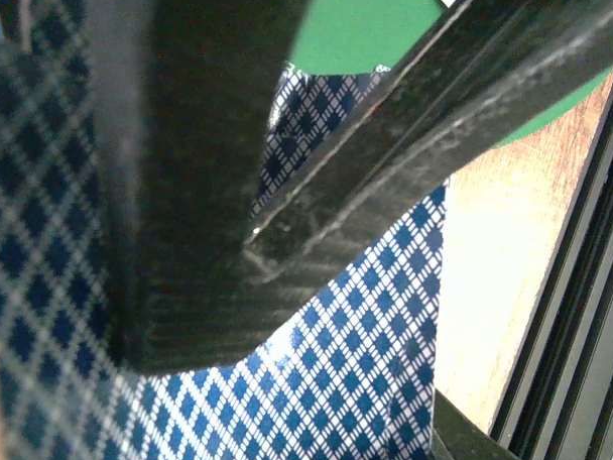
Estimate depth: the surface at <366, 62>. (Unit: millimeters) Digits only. 339
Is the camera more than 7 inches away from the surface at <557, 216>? yes
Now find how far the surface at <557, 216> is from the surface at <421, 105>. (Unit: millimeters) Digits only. 350
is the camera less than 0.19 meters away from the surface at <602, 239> no
